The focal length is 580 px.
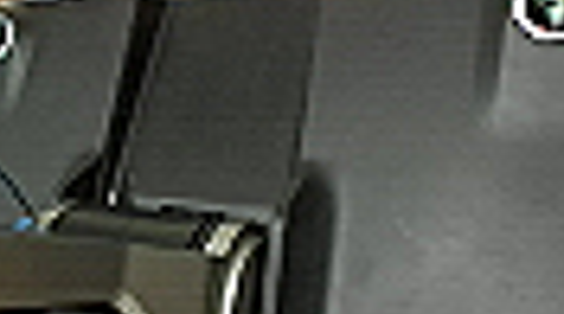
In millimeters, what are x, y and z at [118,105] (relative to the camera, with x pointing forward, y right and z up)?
(548, -158, 50)

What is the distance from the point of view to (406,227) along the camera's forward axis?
0.43 m

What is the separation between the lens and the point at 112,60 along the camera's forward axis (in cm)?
55.9

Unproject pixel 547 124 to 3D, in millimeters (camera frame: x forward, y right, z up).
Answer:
(427, 180, 21)

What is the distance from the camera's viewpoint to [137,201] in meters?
0.53

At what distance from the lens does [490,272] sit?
0.41m

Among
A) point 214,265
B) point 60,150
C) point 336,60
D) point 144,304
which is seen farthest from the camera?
point 60,150

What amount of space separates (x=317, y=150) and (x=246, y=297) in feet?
0.44

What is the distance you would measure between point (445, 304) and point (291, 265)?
108 mm

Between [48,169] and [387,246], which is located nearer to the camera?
[387,246]

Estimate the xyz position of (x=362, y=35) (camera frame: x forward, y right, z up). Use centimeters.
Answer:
(48.1, 6.2, 9.7)

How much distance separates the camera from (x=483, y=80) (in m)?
0.45

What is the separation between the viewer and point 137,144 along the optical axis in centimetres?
55.7

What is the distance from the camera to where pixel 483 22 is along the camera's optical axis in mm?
457

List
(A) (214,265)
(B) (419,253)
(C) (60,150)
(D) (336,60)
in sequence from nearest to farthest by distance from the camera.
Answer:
1. (A) (214,265)
2. (B) (419,253)
3. (D) (336,60)
4. (C) (60,150)

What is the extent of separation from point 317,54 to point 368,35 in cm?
4.2

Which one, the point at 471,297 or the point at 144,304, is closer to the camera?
the point at 144,304

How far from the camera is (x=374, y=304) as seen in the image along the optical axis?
16.41 inches

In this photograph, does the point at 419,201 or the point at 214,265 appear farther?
the point at 419,201

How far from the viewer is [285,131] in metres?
0.51

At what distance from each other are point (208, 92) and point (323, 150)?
0.498 ft

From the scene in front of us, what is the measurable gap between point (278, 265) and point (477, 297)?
5.26 inches

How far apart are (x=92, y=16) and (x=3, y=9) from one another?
126 mm
